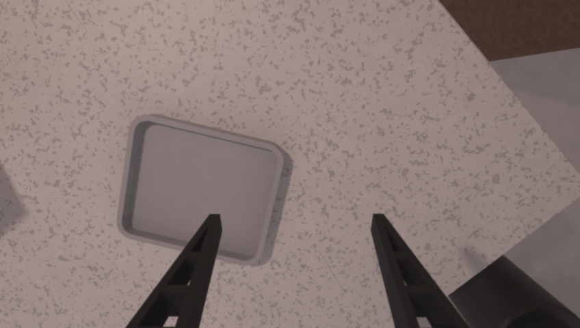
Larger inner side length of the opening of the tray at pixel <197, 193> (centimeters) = 13.2
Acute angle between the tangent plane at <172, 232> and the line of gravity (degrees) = 90
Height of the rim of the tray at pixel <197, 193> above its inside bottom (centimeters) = 1.2
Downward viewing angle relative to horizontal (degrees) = 78
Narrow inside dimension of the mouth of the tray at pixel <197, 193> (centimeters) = 11.1
